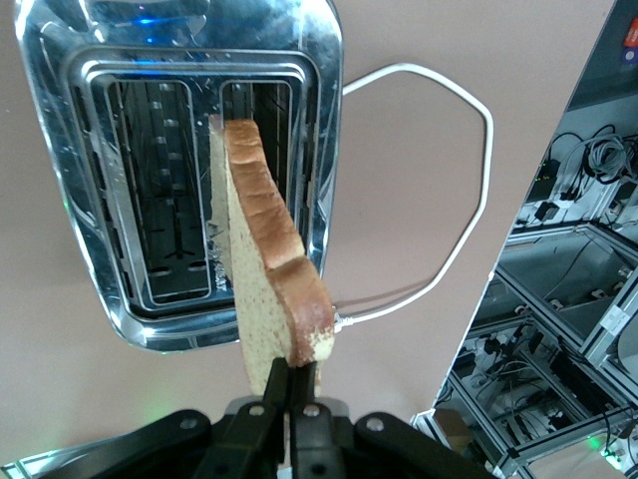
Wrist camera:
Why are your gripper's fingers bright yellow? They aren't yellow; they're black.
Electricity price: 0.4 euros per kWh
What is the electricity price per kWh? 0.4 euros
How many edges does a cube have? 12 edges
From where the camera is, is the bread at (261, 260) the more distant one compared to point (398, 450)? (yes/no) Yes.
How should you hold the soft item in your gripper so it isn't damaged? Gently, without squeezing hard
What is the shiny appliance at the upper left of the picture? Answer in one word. Toaster
